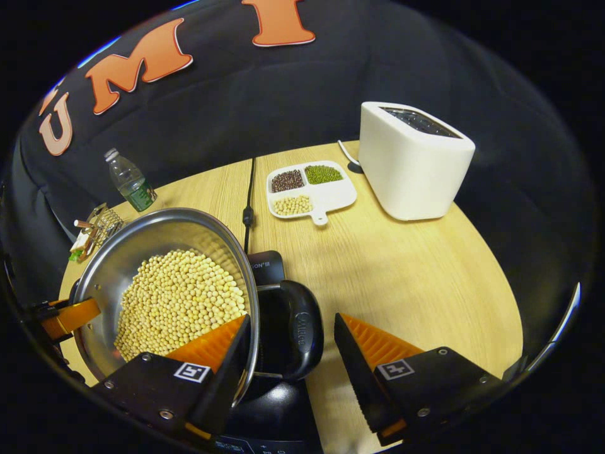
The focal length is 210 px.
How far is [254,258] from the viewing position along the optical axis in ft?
0.82

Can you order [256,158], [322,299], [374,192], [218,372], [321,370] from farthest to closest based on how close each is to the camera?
[256,158]
[374,192]
[322,299]
[321,370]
[218,372]

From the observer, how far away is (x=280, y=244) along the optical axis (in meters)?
0.31

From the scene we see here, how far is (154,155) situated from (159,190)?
0.415ft

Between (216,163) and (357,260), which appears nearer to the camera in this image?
(357,260)

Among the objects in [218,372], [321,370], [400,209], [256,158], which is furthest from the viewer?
[256,158]

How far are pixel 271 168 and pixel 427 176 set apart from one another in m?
0.35

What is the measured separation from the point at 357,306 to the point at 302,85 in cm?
54.4

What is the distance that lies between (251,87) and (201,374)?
0.57m

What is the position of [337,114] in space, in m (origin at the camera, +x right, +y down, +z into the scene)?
(0.100, -0.348, 0.470)

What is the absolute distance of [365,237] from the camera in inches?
11.72

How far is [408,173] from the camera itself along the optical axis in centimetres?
23.8

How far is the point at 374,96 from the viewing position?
43.1 cm

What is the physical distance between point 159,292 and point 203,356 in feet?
0.55

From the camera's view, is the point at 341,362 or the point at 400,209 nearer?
the point at 341,362

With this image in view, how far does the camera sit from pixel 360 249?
284 mm

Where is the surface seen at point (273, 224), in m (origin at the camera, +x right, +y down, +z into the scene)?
(-0.048, -0.005, 0.341)

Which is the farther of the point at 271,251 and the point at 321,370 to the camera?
the point at 271,251

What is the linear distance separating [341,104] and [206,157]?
0.42 m

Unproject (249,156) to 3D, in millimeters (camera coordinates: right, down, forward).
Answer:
(-152, -234, 542)

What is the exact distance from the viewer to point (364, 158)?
38.0cm

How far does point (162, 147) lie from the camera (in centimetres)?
43.4

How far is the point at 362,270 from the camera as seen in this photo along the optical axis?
0.854 feet
